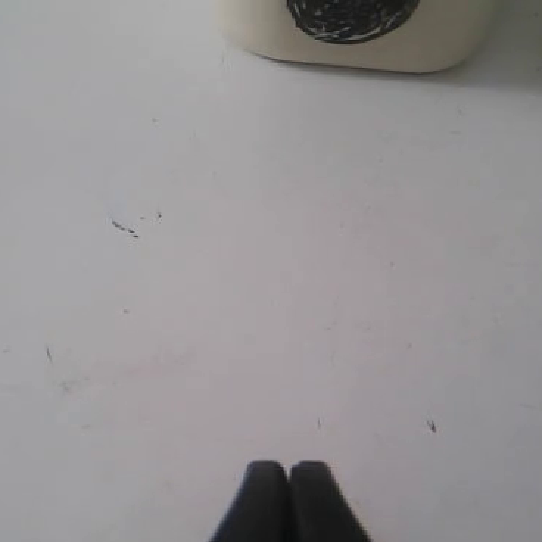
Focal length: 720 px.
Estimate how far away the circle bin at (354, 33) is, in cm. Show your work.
Physical size ≈ 14.2 cm
Edges: (227, 36), (483, 36)
Apparent size = 483 − 227 = 256 px
Distance = focal length × physical size / apparent size = 720 × 14.2 / 256 = 39.9 cm
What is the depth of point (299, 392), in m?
0.257
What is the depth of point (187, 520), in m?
0.221
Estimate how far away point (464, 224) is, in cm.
33.1
